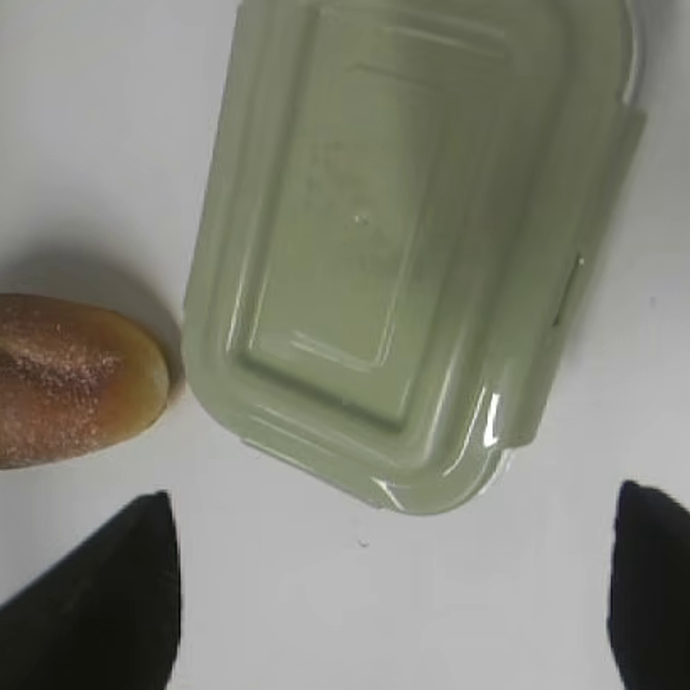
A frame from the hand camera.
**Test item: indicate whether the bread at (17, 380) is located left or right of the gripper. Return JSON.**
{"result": "left"}

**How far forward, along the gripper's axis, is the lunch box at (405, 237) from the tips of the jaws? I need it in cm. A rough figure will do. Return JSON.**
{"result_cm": 9}

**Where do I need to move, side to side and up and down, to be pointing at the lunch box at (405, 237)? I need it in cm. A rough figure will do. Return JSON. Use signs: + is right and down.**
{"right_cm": 1, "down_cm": -2}

